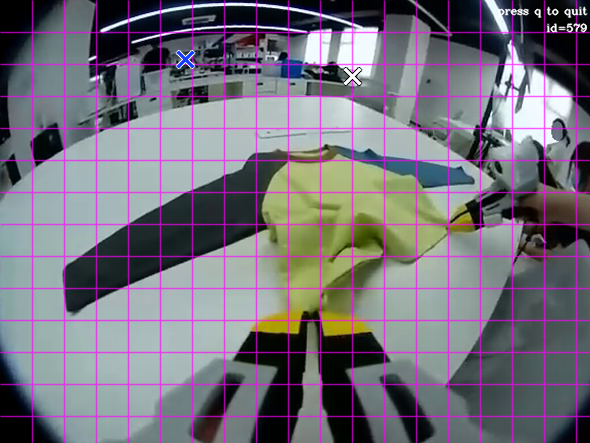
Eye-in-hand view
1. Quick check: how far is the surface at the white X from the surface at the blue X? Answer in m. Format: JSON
{"answer_m": 4.37}
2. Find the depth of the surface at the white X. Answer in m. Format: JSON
{"answer_m": 3.79}
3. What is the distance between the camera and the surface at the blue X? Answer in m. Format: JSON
{"answer_m": 3.98}
